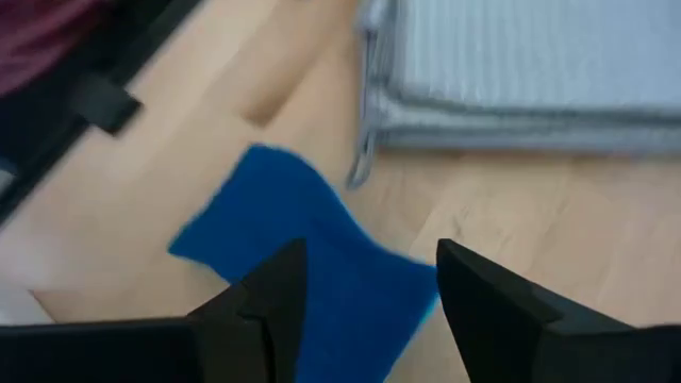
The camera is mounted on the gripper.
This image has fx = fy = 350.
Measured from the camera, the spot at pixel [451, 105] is sixteen centimetres away.
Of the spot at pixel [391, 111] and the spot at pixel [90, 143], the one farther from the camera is the spot at pixel [90, 143].
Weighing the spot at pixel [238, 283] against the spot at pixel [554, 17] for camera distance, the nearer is the spot at pixel [238, 283].
